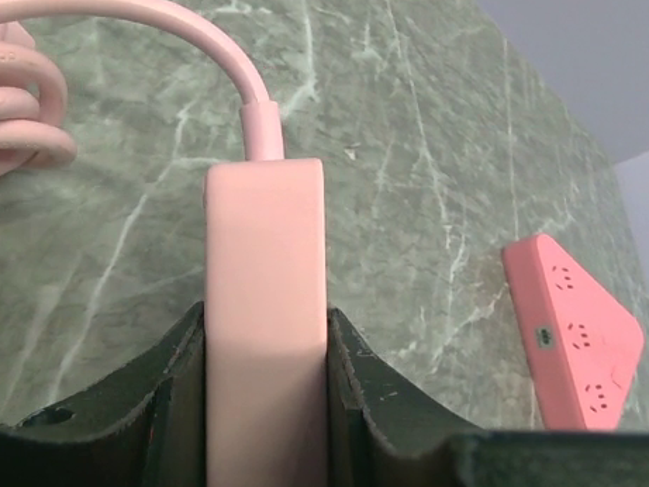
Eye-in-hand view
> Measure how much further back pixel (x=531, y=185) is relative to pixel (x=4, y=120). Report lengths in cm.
40.2
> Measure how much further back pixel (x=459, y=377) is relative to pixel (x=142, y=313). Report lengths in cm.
13.7
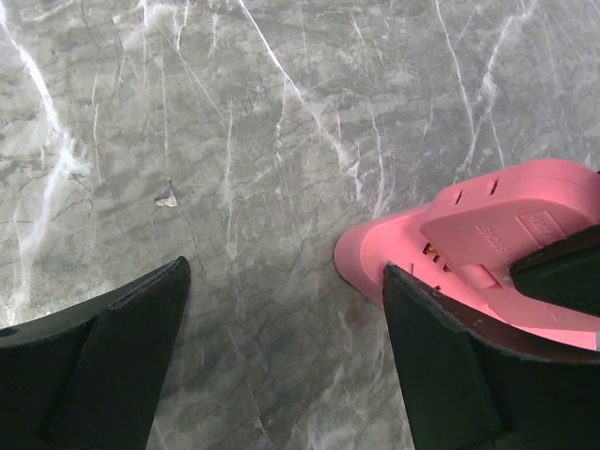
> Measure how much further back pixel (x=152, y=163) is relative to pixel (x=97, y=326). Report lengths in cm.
7.7
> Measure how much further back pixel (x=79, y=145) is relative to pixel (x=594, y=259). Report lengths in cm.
5.8
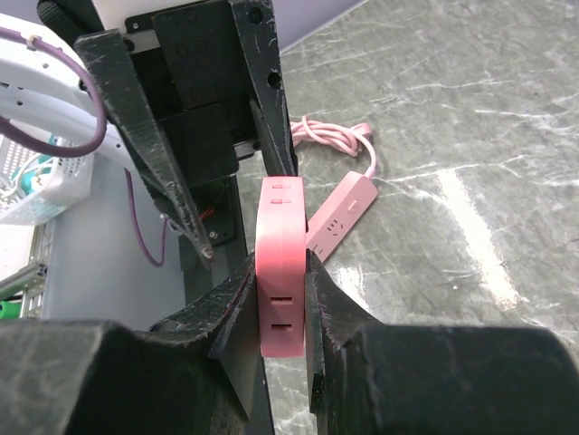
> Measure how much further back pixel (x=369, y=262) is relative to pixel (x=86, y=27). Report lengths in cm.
28.4
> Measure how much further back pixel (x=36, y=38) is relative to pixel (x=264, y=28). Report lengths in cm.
12.8
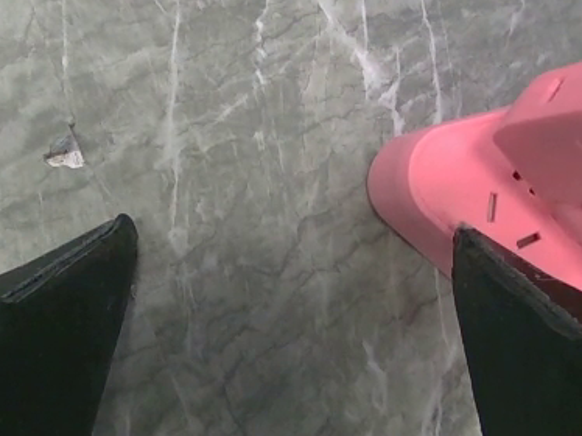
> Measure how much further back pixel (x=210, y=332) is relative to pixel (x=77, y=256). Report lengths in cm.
4.2
